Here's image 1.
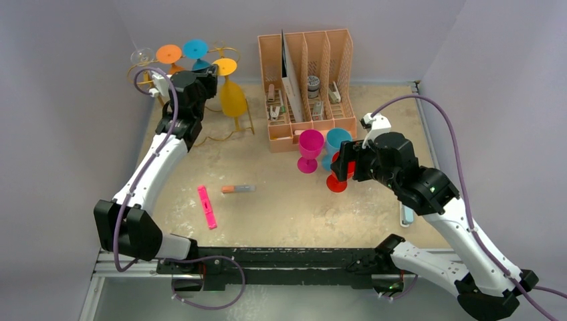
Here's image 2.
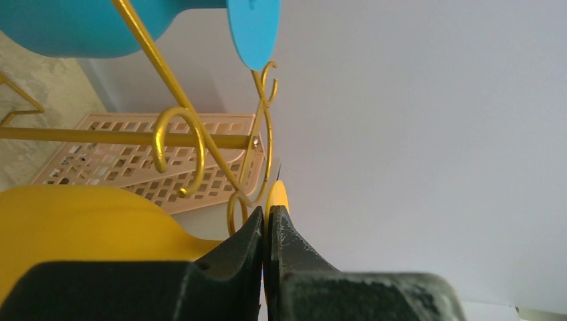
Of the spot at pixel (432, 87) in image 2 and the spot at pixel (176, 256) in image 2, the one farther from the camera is the spot at pixel (432, 87) in image 2.
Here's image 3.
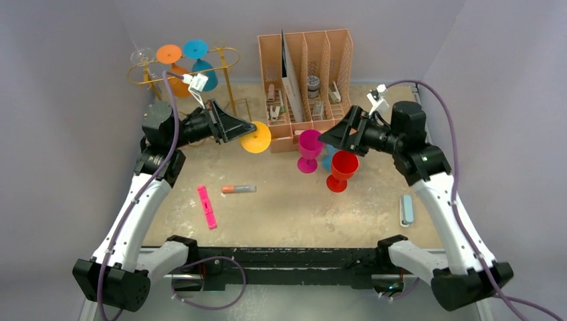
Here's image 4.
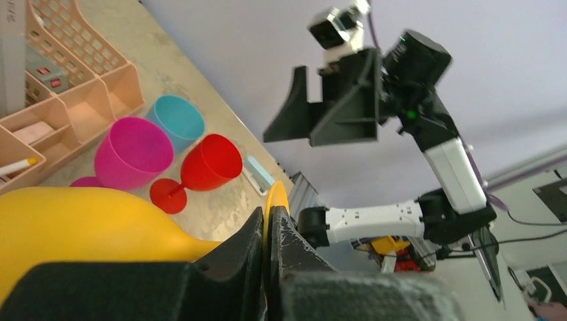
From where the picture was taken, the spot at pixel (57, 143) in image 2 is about 402 mm away.
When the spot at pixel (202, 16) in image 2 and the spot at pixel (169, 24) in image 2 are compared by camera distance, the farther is the spot at pixel (202, 16) in image 2.
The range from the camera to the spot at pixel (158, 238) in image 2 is 158 mm.
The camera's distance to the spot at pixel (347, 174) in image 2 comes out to 533 mm.
